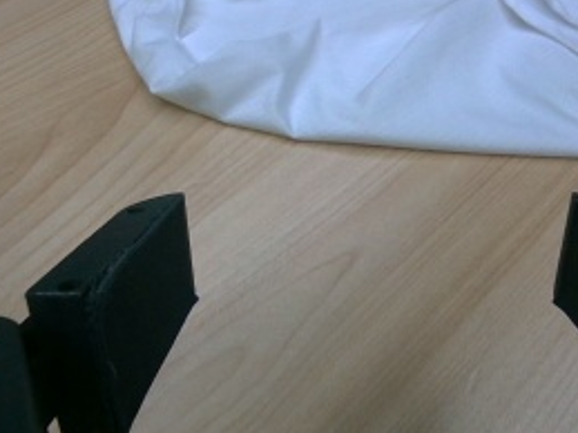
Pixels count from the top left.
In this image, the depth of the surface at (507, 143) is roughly 7.4in.
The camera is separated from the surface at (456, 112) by 7.8in.
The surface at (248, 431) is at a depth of 5.5in.
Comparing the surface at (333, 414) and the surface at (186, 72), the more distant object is the surface at (186, 72).
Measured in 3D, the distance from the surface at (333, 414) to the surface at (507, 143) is 4.9in.
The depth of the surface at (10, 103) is 8.8in.
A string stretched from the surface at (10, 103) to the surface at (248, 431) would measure 7.0in.
